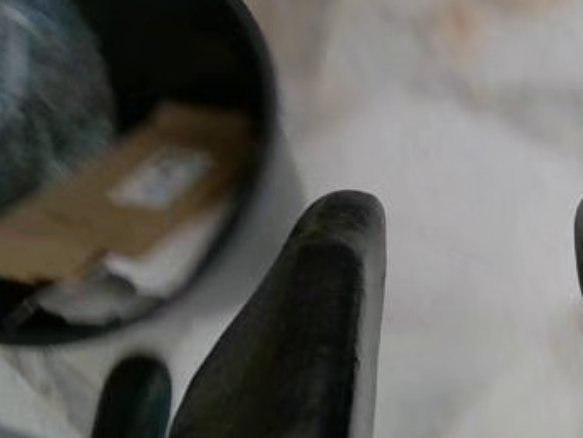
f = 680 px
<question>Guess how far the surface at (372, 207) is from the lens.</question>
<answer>roughly 9.3 centimetres</answer>
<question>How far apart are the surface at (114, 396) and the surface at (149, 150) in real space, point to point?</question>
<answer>roughly 22.0 centimetres</answer>
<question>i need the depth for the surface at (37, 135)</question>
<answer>roughly 59.1 centimetres</answer>
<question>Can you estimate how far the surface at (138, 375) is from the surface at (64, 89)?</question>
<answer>roughly 26.3 centimetres</answer>
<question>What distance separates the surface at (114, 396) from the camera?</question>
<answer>roughly 64.1 centimetres</answer>
